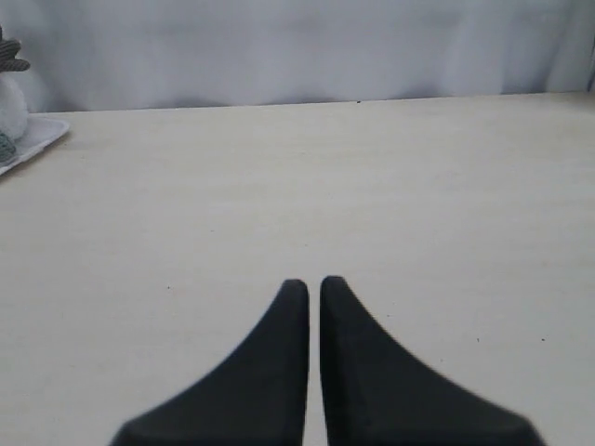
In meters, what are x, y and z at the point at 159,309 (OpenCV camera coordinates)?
(-0.104, 0.080, 0.349)

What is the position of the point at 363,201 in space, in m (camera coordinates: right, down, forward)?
(0.067, -0.003, 0.454)

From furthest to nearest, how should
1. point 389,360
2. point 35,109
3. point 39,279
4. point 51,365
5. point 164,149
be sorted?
point 35,109 → point 164,149 → point 39,279 → point 51,365 → point 389,360

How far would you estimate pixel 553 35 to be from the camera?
63.3 cm

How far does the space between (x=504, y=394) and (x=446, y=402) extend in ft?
0.829

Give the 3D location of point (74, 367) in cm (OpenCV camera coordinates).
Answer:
(-14.8, 10.9, 31.0)

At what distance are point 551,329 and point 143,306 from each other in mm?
295

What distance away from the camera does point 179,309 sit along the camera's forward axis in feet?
1.138

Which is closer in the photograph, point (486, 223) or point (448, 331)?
point (448, 331)

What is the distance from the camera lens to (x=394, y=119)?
0.612 meters

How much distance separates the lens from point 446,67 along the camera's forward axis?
0.653 metres

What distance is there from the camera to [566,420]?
260 millimetres

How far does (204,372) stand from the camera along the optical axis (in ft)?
0.970

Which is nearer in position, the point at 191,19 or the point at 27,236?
the point at 27,236

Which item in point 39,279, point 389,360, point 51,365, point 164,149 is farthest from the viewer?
point 164,149

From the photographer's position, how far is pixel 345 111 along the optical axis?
642 millimetres

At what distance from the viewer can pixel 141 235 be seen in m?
0.428

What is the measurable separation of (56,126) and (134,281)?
342 mm

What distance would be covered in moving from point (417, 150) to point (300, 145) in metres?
0.140

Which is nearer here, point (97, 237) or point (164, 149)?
point (97, 237)

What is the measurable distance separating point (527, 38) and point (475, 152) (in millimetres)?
228

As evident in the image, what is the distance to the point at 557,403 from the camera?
26.9 cm

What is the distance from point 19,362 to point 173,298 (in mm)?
106
